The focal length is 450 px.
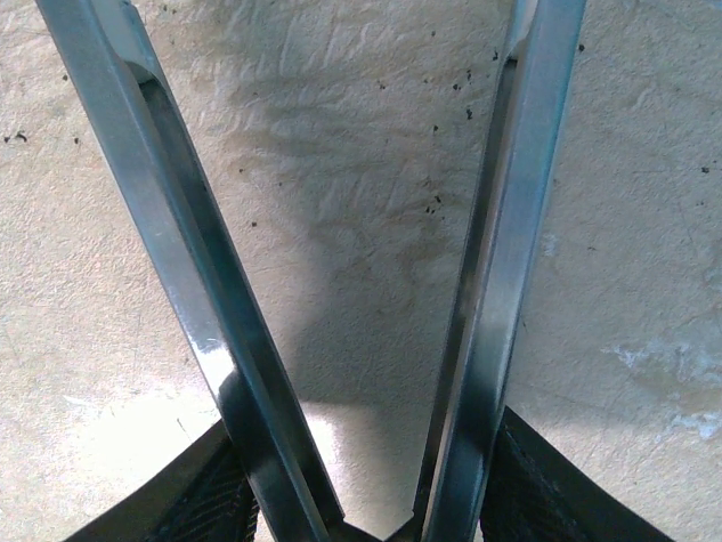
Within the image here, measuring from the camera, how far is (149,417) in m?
0.111

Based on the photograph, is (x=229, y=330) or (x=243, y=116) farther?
(x=243, y=116)

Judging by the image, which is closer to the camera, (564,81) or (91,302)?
(564,81)

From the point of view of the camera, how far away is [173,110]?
0.092 metres

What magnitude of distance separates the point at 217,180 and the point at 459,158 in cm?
5.3

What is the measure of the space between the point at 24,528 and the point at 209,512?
0.092 meters

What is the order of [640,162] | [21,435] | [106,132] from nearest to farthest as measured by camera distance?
[106,132]
[640,162]
[21,435]

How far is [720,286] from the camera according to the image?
96 mm

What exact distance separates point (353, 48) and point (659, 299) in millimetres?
85

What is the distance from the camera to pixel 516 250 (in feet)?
0.253

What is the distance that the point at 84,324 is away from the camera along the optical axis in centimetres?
10.7

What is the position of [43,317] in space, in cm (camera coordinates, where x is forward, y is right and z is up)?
(10.8, -7.7, -1.1)

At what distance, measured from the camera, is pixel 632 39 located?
0.287 ft

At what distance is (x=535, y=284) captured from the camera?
0.098 meters

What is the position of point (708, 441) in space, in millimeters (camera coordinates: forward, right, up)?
(103, 81, -40)

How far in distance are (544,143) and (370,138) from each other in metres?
0.035

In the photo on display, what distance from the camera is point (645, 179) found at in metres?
0.093

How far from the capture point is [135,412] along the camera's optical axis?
0.111 m

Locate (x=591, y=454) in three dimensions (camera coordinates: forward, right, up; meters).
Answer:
(0.106, 0.055, -0.044)

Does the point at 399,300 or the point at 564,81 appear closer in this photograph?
the point at 564,81

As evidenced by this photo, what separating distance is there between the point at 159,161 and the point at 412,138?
0.163 feet

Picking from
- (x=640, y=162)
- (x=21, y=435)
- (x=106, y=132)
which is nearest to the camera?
(x=106, y=132)
